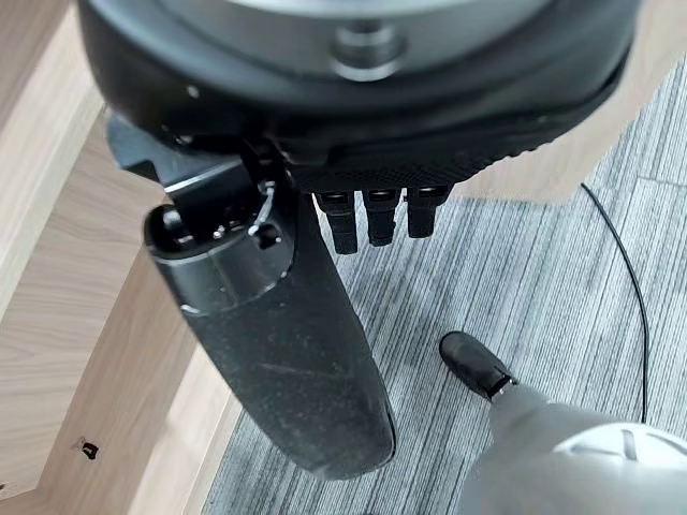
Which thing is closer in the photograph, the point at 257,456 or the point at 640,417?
the point at 640,417

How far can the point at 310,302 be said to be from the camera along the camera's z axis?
6.6cm

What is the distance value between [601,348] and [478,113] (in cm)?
62.7

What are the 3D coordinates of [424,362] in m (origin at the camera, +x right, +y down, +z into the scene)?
(0.143, 0.165, 0.568)

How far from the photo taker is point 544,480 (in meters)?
0.163

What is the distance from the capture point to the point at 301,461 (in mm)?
84

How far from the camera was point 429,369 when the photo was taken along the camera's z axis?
1.846ft

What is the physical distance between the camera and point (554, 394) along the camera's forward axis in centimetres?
51.2

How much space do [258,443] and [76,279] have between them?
427mm

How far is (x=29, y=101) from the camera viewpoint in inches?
10.28

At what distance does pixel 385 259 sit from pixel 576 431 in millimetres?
454

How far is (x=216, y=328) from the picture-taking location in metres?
0.061

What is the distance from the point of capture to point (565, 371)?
1.699 feet

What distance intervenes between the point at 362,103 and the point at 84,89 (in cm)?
30.5

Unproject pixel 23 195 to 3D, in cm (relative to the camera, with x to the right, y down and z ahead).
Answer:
(-23.5, -5.3, 23.8)

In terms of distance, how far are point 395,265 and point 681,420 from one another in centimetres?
47.6

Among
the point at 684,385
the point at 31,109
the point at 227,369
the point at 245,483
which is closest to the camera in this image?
the point at 227,369

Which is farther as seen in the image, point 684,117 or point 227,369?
point 684,117

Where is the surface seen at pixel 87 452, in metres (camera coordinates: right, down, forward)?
(-0.473, 0.343, 0.600)

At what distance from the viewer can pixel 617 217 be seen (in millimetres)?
550

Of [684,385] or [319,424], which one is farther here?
[684,385]

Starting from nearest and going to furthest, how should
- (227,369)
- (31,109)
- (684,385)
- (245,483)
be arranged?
(227,369) < (31,109) < (684,385) < (245,483)

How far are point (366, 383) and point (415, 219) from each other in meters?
0.076
